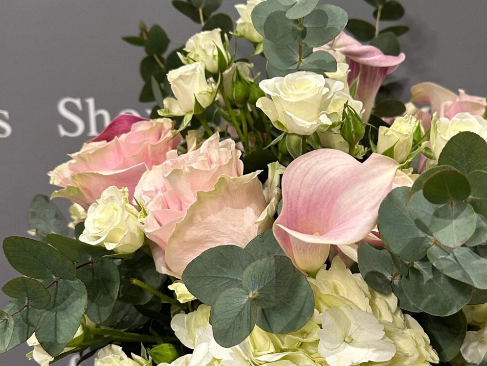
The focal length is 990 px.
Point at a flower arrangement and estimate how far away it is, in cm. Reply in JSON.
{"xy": [307, 277], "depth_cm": 62.5}
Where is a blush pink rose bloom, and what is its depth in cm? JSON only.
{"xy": [200, 204], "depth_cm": 60.7}
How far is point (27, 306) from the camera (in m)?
0.631
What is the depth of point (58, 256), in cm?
62.5
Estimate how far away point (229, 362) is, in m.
0.599
